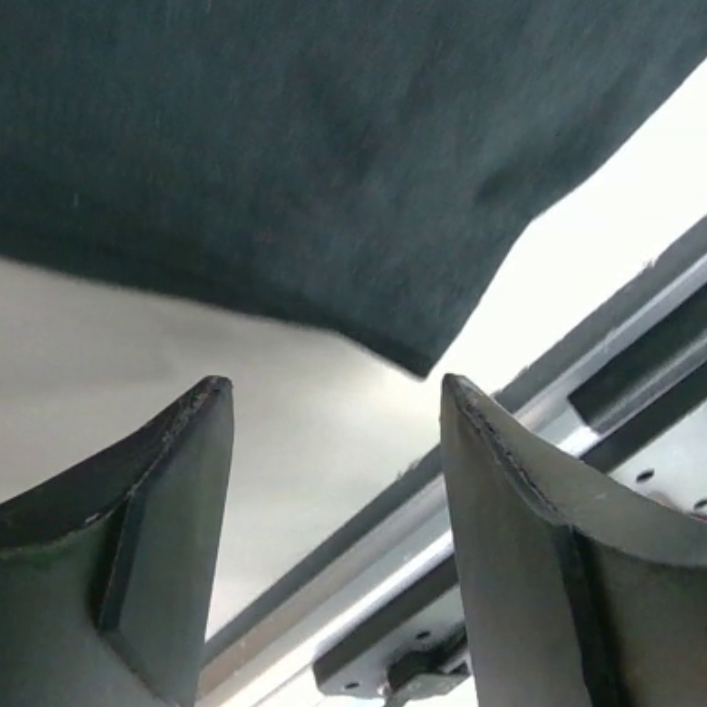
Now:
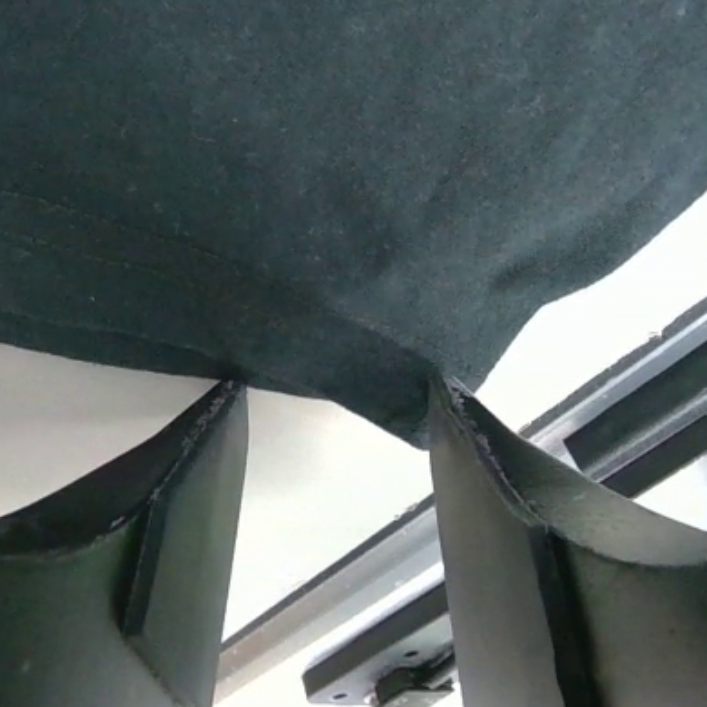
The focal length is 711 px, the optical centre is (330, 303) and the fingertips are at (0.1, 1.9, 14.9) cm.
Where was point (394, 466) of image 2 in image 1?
[393, 406]
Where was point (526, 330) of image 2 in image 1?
[516, 250]
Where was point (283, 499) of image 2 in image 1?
[283, 453]
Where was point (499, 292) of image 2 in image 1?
[484, 203]
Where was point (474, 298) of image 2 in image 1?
[459, 209]
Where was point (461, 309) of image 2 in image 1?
[447, 222]
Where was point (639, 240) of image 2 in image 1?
[621, 140]
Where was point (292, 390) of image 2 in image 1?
[286, 312]
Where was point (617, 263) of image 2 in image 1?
[601, 167]
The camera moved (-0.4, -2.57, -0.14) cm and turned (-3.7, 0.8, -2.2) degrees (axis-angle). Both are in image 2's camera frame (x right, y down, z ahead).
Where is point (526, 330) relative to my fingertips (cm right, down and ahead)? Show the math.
In image 1: (516, 250)
Lens distortion: small
Without the rotation = (516, 250) rotated by (3.7, -0.8, 2.2) degrees = (509, 211)
Shift in y = 211 − 330 = -119 px
Pixels from centre = 211 − 303 = -92 px
Depth = (focal length × move down − pixels from centre × move ahead) / shift = (711 × (-2.57) − (-92) × (-0.14)) / (-119) = (-1827.27 − 12.88) / (-119) = -1840.15 / (-119) = 15.5 cm
Right of the camera = (x − centre x) × depth / focal length = (526 − 330) × 15.5 / 711 = 4.3 cm
Down from the camera = (y − centre y) × depth / focal length = (330 − 303) × 15.5 / 711 = 0.6 cm
Offset = (right, down, depth) − fingertips = (4.3, 0.6, 15.5) − (0.1, 1.9, 14.9) = (4.2, -1.3, 0.6) cm
Is that point where the fingertips would close? maybe
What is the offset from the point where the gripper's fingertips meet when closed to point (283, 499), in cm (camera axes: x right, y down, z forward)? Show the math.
In image 1: (283, 453)
Lens distortion: small
Without the rotation = (283, 453) rotated by (3.7, -0.8, 2.2) degrees = (269, 404)
Shift in y = 404 − 499 = -95 px
Pixels from centre = 404 − 303 = 101 px
Depth = (focal length × move down − pixels from centre × move ahead) / shift = (711 × (-2.57) − 101 × (-0.14)) / (-95) = (-1827.27 − (-14.14)) / (-95) = -1813.13 / (-95) = 19.1 cm
Right of the camera = (x − centre x) × depth / focal length = (283 − 330) × 19.1 / 711 = -1.3 cm
Down from the camera = (y − centre y) × depth / focal length = (499 − 303) × 19.1 / 711 = 5.3 cm
Offset = (right, down, depth) − fingertips = (-1.3, 5.3, 19.1) − (0.1, 1.9, 14.9) = (-1.4, 3.4, 4.2) cm
Is that point where the fingertips would close? no
